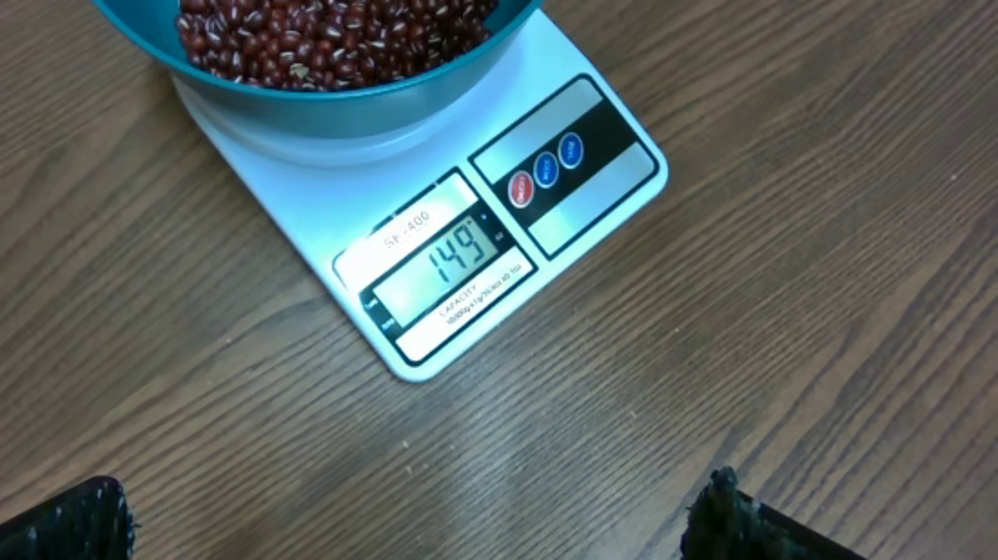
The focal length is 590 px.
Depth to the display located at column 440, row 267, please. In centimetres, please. About 24.4 centimetres.
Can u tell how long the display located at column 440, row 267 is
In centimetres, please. Maybe 5.1 centimetres.
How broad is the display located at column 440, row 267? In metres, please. About 0.021 metres.
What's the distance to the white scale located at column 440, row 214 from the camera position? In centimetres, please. The white scale located at column 440, row 214 sits about 24.7 centimetres away.
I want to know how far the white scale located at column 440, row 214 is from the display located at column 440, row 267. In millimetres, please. Close to 22 millimetres.
